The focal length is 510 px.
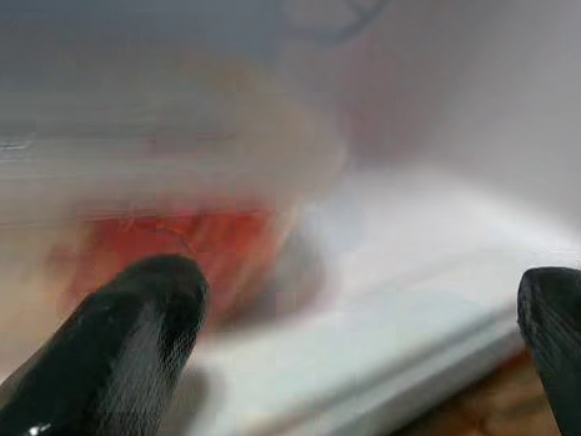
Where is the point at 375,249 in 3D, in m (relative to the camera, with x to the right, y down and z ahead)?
(0.040, 0.015, 0.237)

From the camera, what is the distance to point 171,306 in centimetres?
8.4

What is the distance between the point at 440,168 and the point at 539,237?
0.261ft

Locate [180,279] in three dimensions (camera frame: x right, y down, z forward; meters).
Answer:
(-0.019, 0.011, 0.091)

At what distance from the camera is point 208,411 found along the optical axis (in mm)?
131

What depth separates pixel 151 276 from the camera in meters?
0.087

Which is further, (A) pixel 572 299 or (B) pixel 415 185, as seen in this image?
(B) pixel 415 185

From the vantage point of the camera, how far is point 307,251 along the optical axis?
8.96 inches

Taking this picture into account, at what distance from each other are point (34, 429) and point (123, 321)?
1.7cm

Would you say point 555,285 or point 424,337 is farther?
point 424,337

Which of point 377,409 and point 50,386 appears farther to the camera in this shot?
point 377,409

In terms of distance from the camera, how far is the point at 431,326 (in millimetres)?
185

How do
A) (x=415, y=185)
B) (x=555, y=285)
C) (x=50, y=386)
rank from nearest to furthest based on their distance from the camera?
1. (x=50, y=386)
2. (x=555, y=285)
3. (x=415, y=185)

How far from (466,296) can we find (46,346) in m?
0.175

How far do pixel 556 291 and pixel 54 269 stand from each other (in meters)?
0.118

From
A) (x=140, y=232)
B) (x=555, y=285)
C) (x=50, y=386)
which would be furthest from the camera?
(x=140, y=232)

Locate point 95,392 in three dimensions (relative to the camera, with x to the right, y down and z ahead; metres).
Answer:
(-0.023, 0.021, 0.061)

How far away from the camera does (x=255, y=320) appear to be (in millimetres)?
174

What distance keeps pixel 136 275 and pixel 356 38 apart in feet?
0.959

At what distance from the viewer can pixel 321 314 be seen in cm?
18.4

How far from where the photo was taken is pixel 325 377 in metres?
0.153

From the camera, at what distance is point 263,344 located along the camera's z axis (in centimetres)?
16.2
